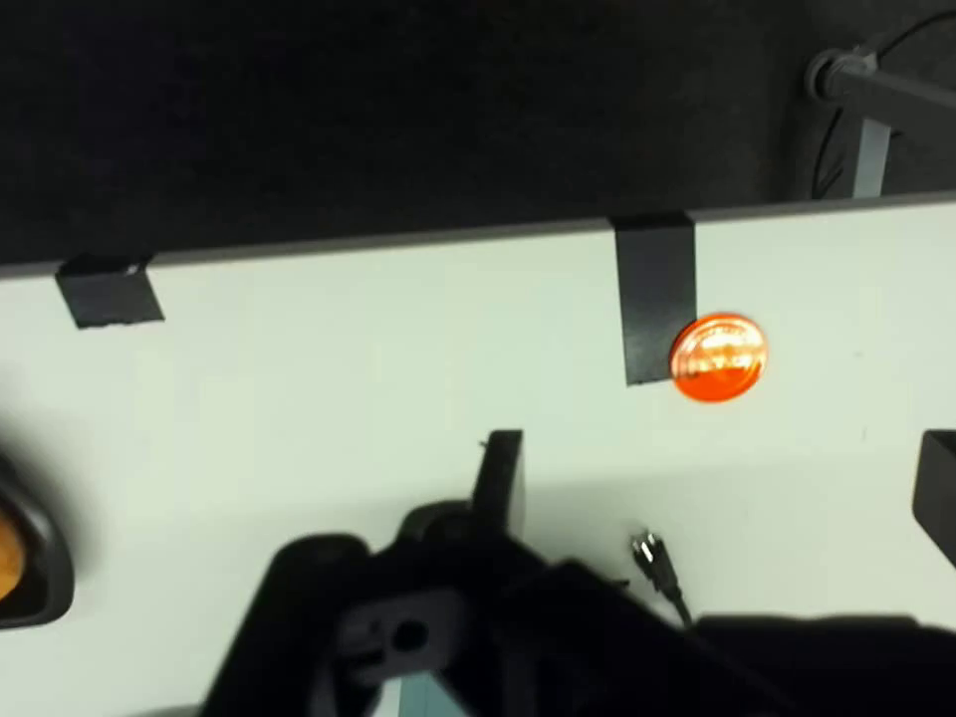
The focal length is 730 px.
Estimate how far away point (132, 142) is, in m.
1.12
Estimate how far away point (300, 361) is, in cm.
45.6
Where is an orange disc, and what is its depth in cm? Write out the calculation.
Pixel: (720, 345)
Opposite edges: (670, 358), (766, 358)
Apparent span = 766 - 670 = 96 px
Real span ~ 6.7 cm
Distance = focal length * real span / apparent span = 730 * 6.7 / 96 = 50.9 cm
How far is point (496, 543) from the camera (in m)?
0.11
